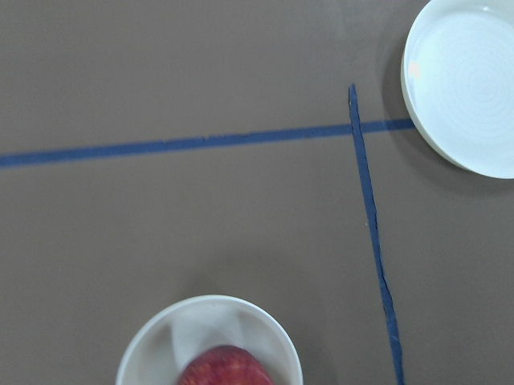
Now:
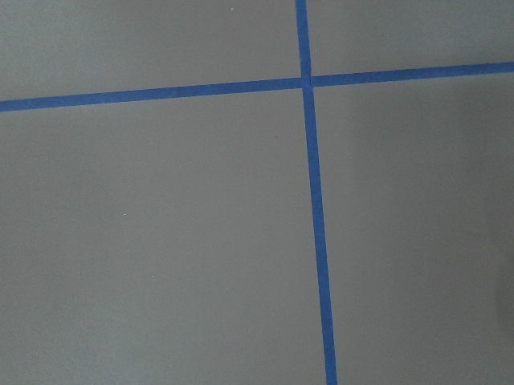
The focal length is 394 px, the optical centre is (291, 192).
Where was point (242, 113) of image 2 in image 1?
out of view
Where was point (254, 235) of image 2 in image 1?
out of view
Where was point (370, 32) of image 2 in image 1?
out of view
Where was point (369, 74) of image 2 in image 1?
out of view
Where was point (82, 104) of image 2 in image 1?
out of view
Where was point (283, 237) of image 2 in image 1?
out of view
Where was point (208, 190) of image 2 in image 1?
out of view
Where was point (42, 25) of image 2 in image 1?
out of view
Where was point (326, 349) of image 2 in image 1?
out of view
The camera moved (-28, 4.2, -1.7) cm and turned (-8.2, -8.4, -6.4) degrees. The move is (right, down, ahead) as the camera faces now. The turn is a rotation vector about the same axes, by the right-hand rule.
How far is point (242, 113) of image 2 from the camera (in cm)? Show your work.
In image 1: out of view, so can't triangulate
Depth by eye ≈ 36.7 cm
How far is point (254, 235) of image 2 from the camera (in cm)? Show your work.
In image 1: out of view, so can't triangulate
Depth by eye ≈ 36.8 cm
